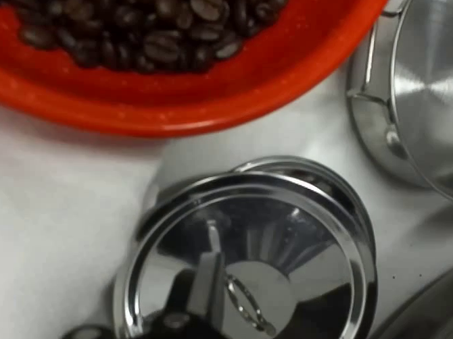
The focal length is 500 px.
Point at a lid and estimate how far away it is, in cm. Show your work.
Pixel: (257, 216)
Opposite edges: (141, 242), (374, 291)
Span in the image = √((374 − 141)² + (291 − 242)²) = 238 px
True span ≈ 8.9 cm
Distance = focal length × true span ÷ span in the image = 500 × 8.9 ÷ 238 = 18.7 cm
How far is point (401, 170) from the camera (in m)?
0.21
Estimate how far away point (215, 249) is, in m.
0.18
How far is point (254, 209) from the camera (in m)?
0.18
